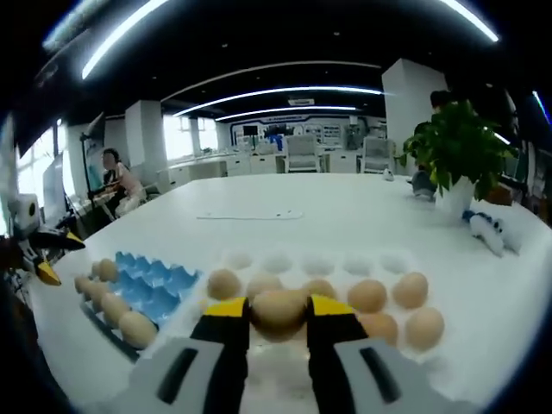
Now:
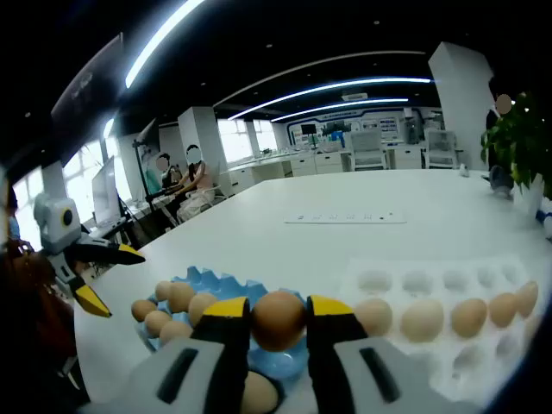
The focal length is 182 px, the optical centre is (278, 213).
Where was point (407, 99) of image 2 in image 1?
[354, 108]
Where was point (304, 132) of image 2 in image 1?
[245, 133]
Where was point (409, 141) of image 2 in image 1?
[347, 147]
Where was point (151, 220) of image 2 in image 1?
[91, 217]
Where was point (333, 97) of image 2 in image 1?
[279, 101]
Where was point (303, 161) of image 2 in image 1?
[238, 162]
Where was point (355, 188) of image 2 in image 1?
[269, 188]
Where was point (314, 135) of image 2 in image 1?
[255, 137]
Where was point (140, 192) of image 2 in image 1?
[82, 188]
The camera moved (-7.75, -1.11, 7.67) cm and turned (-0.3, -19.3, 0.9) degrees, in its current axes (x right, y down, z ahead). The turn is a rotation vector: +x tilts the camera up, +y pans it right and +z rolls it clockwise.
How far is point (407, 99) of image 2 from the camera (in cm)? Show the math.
Same point in image 1: (354, 108)
Lens distortion: too large to triangulate
Estimated depth ≈ 421.4 cm
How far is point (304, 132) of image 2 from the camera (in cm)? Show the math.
Same point in image 1: (245, 133)
Lens distortion: too large to triangulate
Estimated depth ≈ 517.6 cm
